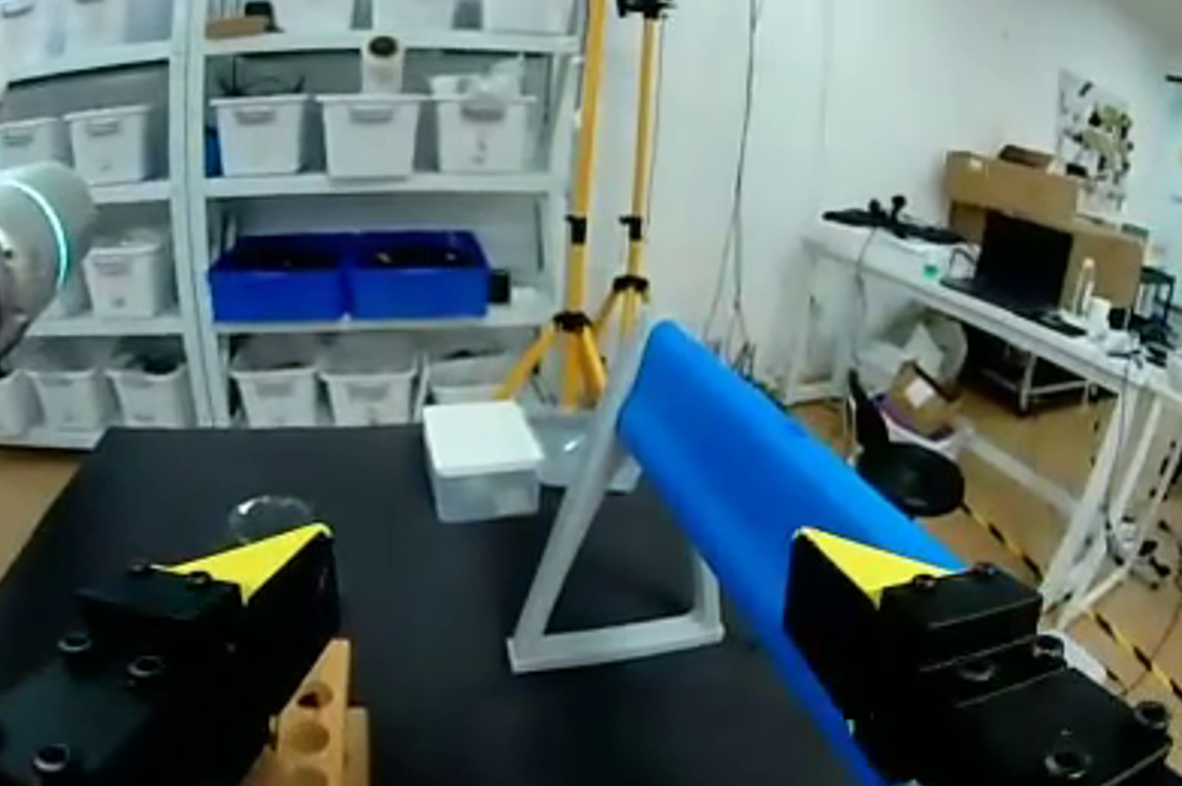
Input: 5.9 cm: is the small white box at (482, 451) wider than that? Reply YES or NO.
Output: YES
